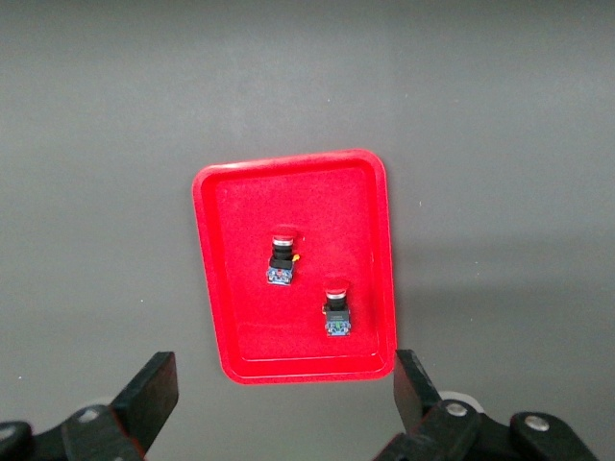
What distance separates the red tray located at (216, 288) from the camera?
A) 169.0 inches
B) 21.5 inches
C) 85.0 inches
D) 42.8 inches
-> B)
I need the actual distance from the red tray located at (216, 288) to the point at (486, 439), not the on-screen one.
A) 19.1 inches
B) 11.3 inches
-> A)
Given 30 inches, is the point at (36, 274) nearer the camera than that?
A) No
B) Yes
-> B)
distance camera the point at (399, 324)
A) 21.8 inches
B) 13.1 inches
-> A)
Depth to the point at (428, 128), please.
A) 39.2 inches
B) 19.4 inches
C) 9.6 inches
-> B)
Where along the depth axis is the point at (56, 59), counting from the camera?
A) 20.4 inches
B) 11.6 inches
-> A)
